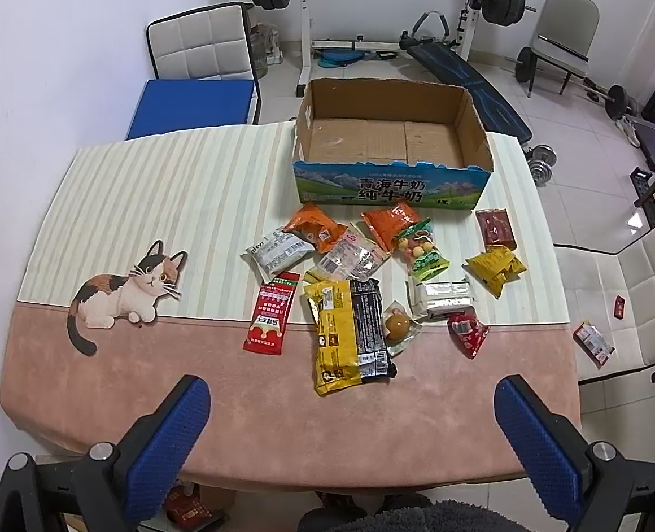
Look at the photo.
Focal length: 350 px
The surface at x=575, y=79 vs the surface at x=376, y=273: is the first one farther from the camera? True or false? true
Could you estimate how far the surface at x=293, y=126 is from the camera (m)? ~0.690 metres
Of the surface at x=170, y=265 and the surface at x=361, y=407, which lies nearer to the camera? the surface at x=361, y=407
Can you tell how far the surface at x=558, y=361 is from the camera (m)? ~0.434 metres
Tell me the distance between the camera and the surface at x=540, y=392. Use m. ~0.416 metres
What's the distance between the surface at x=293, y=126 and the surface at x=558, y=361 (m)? ~0.668 metres
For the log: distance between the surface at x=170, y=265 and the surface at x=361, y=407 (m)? ~0.386 metres
